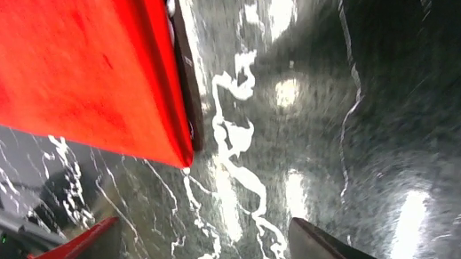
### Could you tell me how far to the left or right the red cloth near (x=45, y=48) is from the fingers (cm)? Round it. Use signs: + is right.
-9

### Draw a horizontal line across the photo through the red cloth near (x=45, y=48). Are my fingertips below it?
yes

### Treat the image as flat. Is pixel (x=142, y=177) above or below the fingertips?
above

